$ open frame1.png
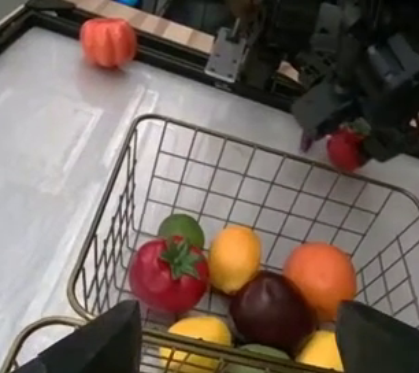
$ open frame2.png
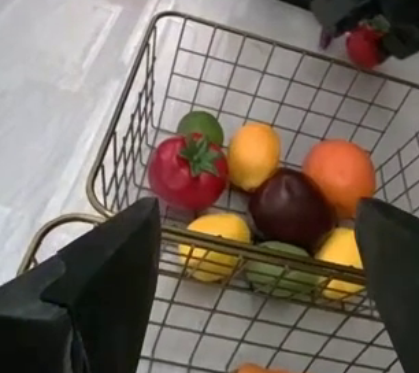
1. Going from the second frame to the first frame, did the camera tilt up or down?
up
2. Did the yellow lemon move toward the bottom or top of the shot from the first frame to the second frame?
top
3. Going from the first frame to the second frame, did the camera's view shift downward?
yes
